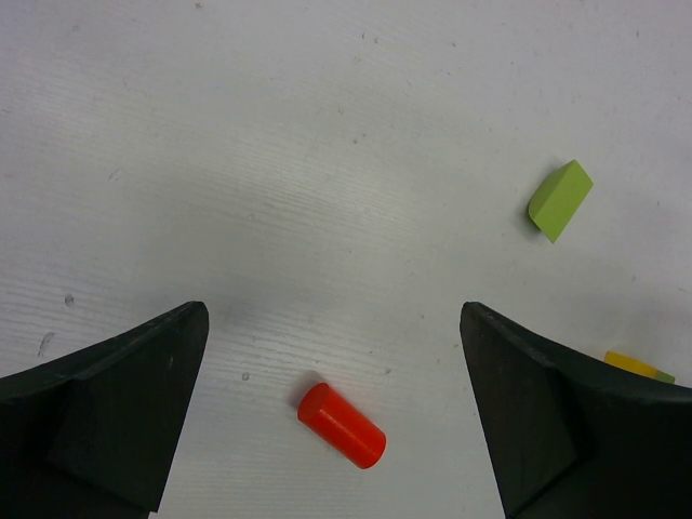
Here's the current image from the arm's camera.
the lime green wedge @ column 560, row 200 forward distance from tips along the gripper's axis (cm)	13.2
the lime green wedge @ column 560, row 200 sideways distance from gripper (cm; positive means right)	14.5
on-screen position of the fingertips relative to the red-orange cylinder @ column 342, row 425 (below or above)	above
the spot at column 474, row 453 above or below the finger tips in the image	below
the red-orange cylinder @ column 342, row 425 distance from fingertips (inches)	3.9
